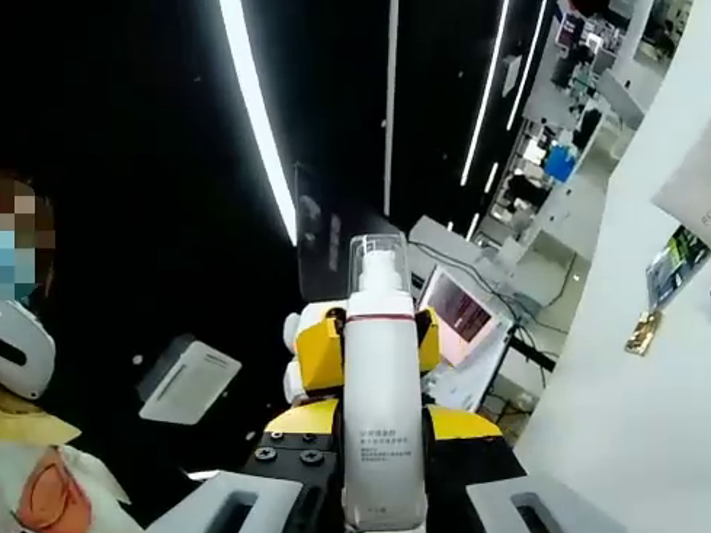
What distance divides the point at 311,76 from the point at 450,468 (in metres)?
2.64

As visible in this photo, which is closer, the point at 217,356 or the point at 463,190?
the point at 217,356

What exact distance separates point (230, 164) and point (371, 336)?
2360 millimetres

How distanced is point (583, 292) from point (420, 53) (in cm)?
330.9

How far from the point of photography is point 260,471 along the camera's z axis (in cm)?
6.6

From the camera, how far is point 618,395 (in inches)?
10.12

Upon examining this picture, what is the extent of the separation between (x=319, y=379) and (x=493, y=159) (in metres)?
5.94

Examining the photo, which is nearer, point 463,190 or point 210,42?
point 210,42

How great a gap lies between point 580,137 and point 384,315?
2.82 m

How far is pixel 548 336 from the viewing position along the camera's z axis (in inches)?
107.69

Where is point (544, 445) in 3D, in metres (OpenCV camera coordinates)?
(0.298, 0.292, 0.367)

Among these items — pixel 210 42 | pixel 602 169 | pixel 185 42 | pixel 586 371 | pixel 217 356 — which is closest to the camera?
pixel 586 371

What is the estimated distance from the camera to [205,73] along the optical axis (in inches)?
60.67

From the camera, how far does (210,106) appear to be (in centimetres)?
172.0

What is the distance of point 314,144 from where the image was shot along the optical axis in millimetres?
2621

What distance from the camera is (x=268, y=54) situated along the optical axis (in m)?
1.76

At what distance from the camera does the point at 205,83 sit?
5.207 feet

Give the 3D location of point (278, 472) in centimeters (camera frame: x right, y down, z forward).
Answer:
(-2.2, 5.4, 6.6)

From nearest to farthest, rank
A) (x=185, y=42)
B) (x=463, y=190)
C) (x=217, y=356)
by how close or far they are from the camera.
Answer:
(x=185, y=42)
(x=217, y=356)
(x=463, y=190)

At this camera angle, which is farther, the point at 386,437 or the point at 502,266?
the point at 502,266

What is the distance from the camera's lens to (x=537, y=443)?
15.50 inches

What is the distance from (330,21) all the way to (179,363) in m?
3.09

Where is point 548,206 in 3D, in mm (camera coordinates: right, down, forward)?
(2006, -641, 2727)
